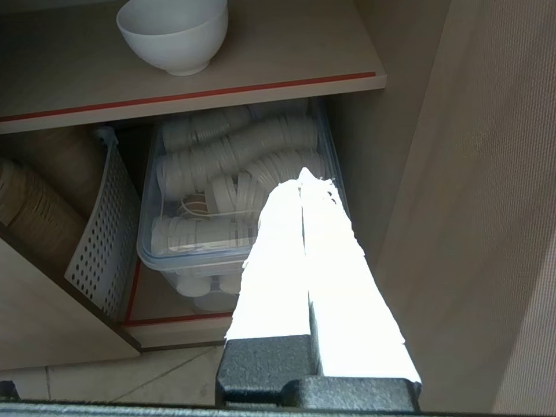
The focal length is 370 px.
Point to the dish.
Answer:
(174, 31)

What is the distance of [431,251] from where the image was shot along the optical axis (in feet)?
1.081

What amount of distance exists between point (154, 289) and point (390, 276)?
466mm

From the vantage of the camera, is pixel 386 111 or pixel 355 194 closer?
pixel 386 111

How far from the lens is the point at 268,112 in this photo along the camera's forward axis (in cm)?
67.5

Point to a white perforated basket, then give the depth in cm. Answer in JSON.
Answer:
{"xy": [109, 242], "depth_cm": 65.1}

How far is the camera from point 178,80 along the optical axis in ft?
1.336

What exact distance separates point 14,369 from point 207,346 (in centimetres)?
38.5

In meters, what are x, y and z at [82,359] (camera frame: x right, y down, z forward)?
(-0.350, 0.270, 0.651)

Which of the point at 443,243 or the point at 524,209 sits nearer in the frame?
the point at 524,209

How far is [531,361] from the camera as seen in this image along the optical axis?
0.732 ft

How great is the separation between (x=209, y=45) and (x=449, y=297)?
1.074ft

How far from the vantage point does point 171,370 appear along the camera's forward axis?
0.699 m

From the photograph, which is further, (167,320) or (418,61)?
(167,320)

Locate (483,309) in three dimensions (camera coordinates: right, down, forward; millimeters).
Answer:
(145, 71, 264)

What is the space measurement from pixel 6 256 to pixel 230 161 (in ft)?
1.111

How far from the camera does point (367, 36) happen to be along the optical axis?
1.403ft

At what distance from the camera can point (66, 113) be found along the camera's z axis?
0.389m

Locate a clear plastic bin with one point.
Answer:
(169, 255)

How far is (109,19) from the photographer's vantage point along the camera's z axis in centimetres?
49.9
